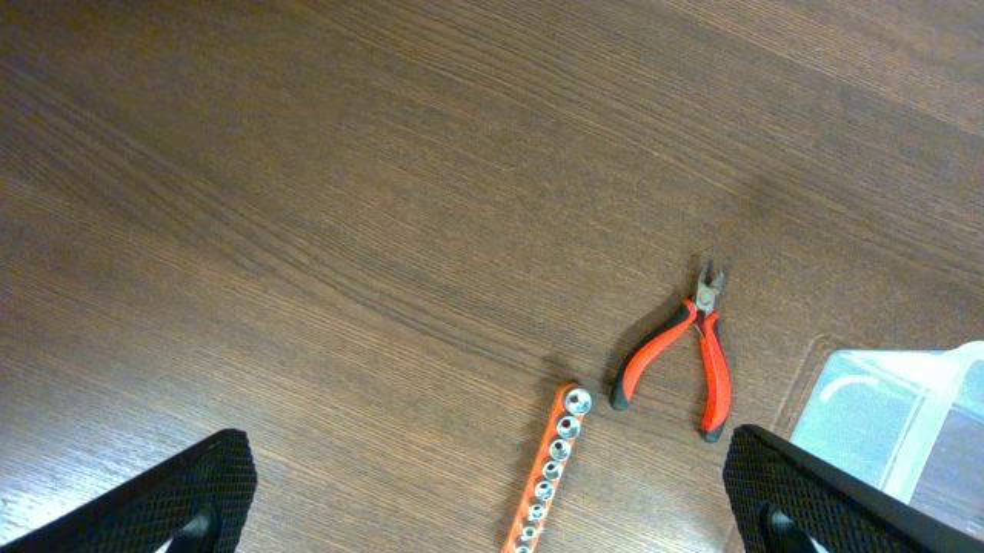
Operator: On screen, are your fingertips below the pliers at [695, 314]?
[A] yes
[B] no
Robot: A
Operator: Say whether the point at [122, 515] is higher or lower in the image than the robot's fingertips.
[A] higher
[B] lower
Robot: B
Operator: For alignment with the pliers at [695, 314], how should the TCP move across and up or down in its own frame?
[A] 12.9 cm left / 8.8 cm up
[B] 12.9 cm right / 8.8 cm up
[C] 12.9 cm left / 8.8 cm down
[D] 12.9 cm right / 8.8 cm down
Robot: D
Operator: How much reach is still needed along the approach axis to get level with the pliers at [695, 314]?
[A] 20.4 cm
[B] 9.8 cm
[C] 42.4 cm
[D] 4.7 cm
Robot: A
